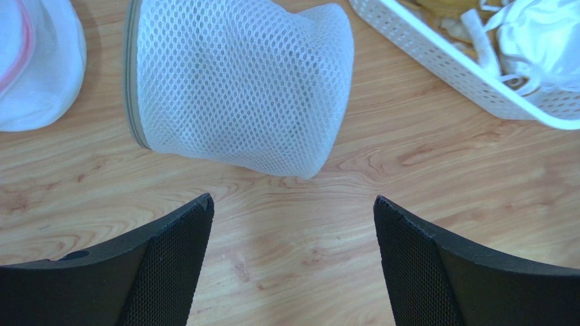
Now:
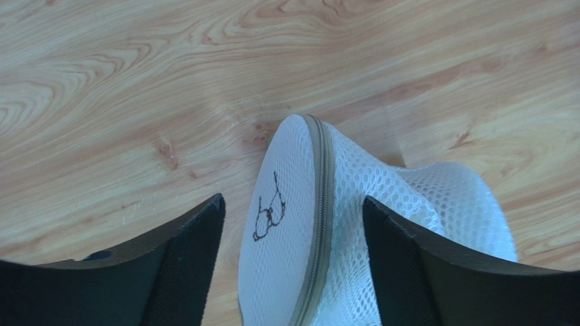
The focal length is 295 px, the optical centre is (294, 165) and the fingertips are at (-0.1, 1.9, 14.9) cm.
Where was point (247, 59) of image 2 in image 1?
[311, 201]
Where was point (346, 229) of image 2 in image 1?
out of view
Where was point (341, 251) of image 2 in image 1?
out of view
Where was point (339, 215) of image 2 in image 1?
out of view
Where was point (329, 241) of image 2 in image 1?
out of view
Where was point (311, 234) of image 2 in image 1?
out of view
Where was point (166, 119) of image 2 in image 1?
[243, 242]
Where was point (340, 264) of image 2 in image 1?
out of view
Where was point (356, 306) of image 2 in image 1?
out of view
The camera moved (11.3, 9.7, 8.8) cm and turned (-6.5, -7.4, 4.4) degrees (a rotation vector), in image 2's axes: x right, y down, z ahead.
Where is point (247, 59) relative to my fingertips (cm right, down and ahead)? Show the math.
Match in image 1: (311, 201)
Lens distortion: small
With the camera's turn undone = (311, 201) rotated by (6.5, 7.4, -4.4) degrees = (351, 165)
Shift in y = 165 - 59 = 106 px
Pixels from centre = 165 - 165 = 0 px
Depth = (focal length × move down - pixels from centre × move ahead) / shift = (295 × 9.7 - 0 × 8.8) / 106 = (2861.5 - 0) / 106 = 2861.5 / 106 = 27.0 cm
Right of the camera = (x - centre x) × depth / focal length = (247 - 294) × 27.0 / 295 = -4.3 cm
Down from the camera = (y - centre y) × depth / focal length = (59 - 165) × 27.0 / 295 = -9.7 cm
From the fingertips = (right, down, depth) - fingertips = (-4.3, -9.7, 27.0) - (-0.1, 1.9, 14.9) = (-4.2, -11.6, 12.1) cm
Between the fingers? no
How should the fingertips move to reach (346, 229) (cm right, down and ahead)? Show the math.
Match in image 1: out of view, so can't triangulate
Depth ≈ 14.1 cm
Right of the camera = (x - centre x) × depth / focal length = (346 - 294) × 14.1 / 295 = 2.5 cm
Down from the camera = (y - centre y) × depth / focal length = (229 - 165) × 14.1 / 295 = 3.1 cm
From the fingertips = (right, down, depth) - fingertips = (2.5, 3.1, 14.1) - (-0.1, 1.9, 14.9) = (2.6, 1.2, -0.8) cm
Between the fingers? maybe
